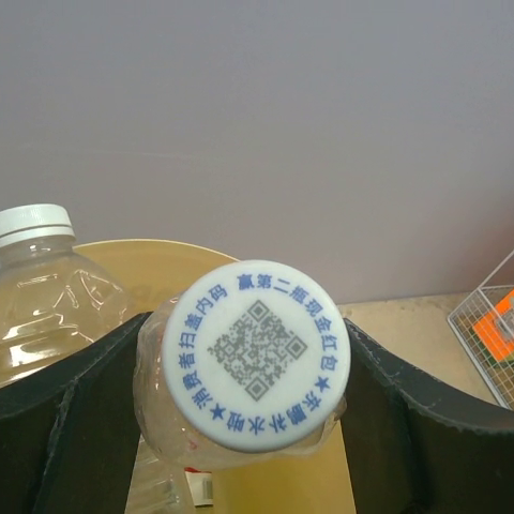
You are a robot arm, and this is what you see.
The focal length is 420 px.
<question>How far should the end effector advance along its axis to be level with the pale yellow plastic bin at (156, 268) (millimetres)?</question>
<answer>110 mm more.</answer>
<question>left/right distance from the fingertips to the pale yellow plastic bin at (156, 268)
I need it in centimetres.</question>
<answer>6.8 cm to the left, approximately.</answer>
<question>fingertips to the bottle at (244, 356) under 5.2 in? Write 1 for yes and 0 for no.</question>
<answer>1</answer>
